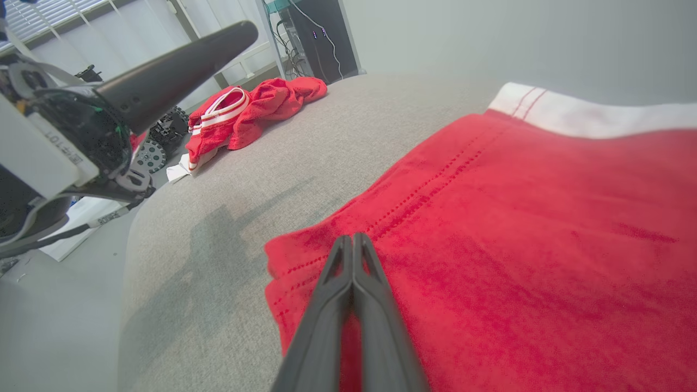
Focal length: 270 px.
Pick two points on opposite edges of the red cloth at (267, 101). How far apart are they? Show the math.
True size ~ 21.9 cm
Edges: (190, 140), (314, 78)
Size in the image = sqrt((314 - 190)**2 + (140 - 78)**2) = 139 px
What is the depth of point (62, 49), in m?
1.575
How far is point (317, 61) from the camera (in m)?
1.653
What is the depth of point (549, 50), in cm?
47.2
